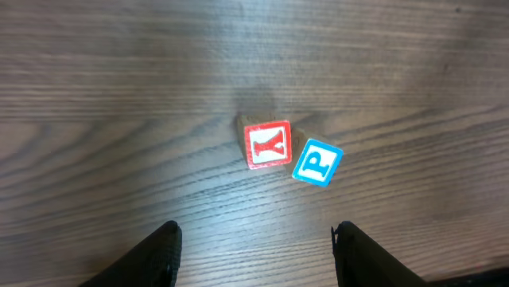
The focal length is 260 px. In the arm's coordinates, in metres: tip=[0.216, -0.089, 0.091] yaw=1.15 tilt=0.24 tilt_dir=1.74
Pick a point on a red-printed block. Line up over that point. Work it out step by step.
Red-printed block: at (267, 136)
Where the gripper would land: (225, 145)
Offset right in the picture ≈ 0.024 m
Offset up in the picture ≈ 0.015 m
Picture right, in the arm's axes = (cos(yaw), sin(yaw)) = (cos(1.15), sin(1.15)) = (0.408, 0.913)
Picture up, in the arm's axes = (-sin(yaw), cos(yaw)) = (-0.913, 0.408)
Move = offset right × picture right + offset up × picture up = 0.024 × (0.408, 0.913) + 0.015 × (-0.913, 0.408) = (-0.004, 0.028) m
New position = tip + move = (0.216, -0.089) + (-0.004, 0.028) = (0.212, -0.061) m
Length of the move = √((-0.004)² + 0.028²) = 0.028 m
Lined up to begin with (within 0.02 m)? 0.028 ≥ 0.02, so no
